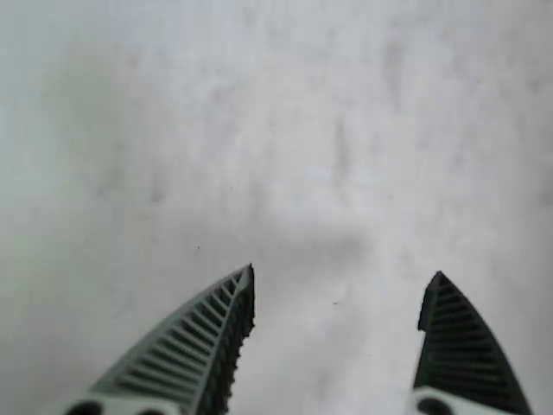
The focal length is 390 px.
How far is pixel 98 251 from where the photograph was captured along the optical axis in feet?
0.486

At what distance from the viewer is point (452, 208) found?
0.133m

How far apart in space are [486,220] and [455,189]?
1.4cm

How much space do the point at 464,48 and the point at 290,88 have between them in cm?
5.9

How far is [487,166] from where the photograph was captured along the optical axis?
0.131 m

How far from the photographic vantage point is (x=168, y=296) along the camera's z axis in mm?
146

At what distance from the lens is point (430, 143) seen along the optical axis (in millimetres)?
133

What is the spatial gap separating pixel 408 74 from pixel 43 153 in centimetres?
13.7

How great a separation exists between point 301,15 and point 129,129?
0.075 metres

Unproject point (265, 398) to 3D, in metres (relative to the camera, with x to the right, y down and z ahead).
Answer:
(-0.001, 0.071, 0.143)

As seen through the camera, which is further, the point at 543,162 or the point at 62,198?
the point at 62,198

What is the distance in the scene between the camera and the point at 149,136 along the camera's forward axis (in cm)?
14.6

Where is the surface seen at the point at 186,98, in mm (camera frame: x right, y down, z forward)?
(-30, -38, 144)

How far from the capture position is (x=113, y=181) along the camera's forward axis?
0.485 feet

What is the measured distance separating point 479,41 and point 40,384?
20.3 cm

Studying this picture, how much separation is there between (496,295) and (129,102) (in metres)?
0.146

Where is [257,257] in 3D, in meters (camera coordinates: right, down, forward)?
(-0.003, 0.020, 0.142)

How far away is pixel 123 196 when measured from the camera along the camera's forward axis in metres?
0.147

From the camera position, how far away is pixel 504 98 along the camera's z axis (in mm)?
130

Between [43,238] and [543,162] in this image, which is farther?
[43,238]

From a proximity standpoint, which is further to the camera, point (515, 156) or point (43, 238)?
point (43, 238)
